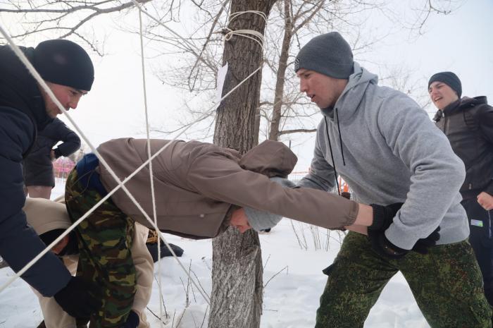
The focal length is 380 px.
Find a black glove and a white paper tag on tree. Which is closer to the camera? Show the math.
Black glove: at (396, 250), depth: about 132.3 cm
White paper tag on tree: at (220, 82), depth: about 199.8 cm
Depths: 132.3 < 199.8
Closer: black glove
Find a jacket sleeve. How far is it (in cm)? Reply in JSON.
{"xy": [267, 193], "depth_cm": 126.7}
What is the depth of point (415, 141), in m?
1.24
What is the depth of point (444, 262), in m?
1.46
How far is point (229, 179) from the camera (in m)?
1.27
